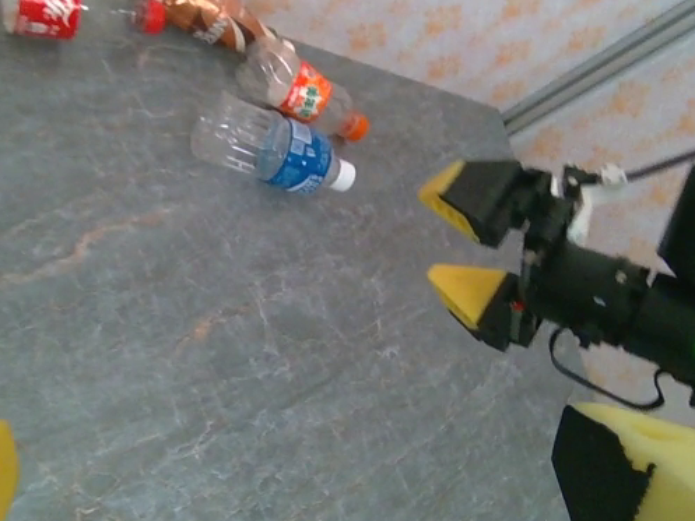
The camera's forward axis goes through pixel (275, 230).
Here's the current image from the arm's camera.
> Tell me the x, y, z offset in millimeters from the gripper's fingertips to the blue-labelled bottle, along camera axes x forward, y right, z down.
(385, -29, -115)
